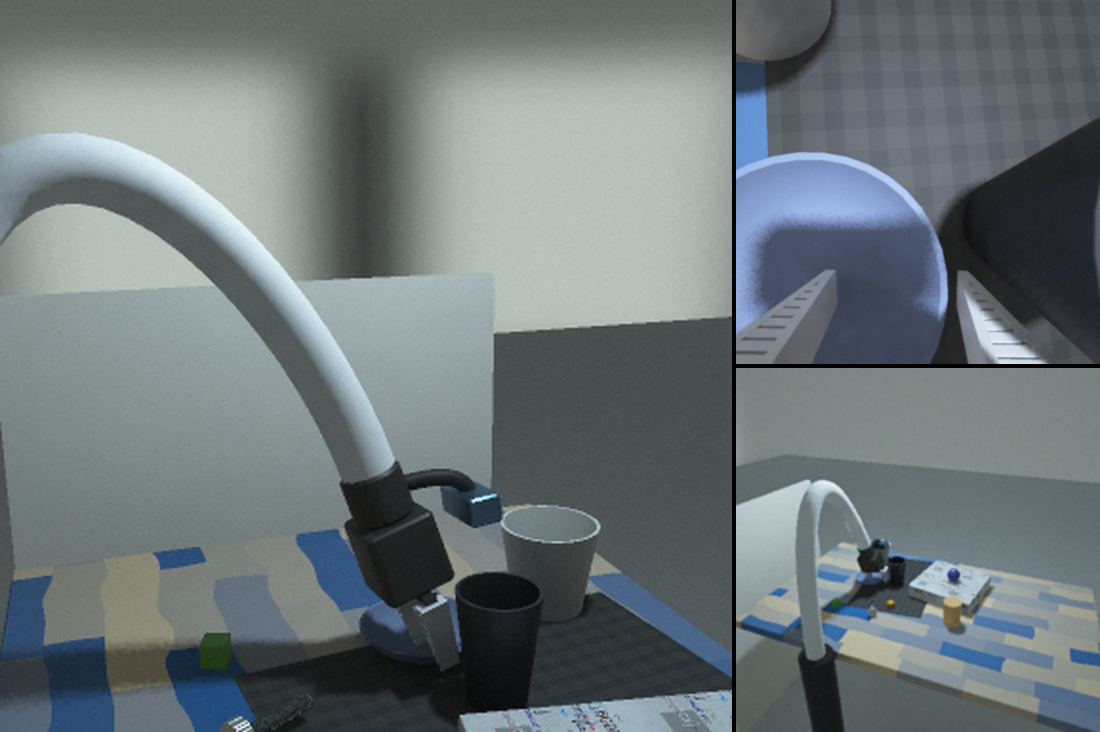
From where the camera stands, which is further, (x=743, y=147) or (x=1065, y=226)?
(x=743, y=147)

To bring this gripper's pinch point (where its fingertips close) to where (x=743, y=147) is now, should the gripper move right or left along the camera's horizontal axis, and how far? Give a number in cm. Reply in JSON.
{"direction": "left", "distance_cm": 7.5}

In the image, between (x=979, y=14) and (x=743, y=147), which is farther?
(x=979, y=14)

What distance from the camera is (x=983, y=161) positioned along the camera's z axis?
5.20 inches

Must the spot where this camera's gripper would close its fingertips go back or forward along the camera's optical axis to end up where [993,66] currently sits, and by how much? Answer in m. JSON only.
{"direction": "forward", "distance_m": 0.033}

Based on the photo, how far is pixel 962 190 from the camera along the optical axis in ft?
0.422

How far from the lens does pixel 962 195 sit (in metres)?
0.128

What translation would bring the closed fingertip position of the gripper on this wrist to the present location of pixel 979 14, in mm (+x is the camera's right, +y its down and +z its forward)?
(45, -142, 35)

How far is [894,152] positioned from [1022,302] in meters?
0.101

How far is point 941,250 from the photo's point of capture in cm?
10.2

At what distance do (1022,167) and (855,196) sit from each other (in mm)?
71

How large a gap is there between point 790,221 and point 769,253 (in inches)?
0.64

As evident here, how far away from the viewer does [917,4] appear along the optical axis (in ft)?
0.449

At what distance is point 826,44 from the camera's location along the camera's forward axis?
0.418 ft

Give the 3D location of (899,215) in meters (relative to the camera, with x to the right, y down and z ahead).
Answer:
(-0.008, 0.015, 0.109)

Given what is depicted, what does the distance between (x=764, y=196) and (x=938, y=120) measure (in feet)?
0.297

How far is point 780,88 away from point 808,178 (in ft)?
0.172

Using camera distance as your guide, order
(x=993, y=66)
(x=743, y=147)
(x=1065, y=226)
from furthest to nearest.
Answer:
(x=993, y=66) > (x=743, y=147) > (x=1065, y=226)

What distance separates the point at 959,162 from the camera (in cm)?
13.0

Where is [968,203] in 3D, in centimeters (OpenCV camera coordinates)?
(2.5, 1.1, 12.3)

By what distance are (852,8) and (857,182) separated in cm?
9.7

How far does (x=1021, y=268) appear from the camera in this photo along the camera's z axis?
6.2cm

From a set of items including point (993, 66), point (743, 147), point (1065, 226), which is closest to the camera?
point (1065, 226)

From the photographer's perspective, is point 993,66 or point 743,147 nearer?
point 743,147

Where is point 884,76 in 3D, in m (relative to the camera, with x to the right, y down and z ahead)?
(-0.018, -0.056, 0.130)

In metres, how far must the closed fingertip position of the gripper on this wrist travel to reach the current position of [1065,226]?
0.082

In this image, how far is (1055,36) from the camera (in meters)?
0.147
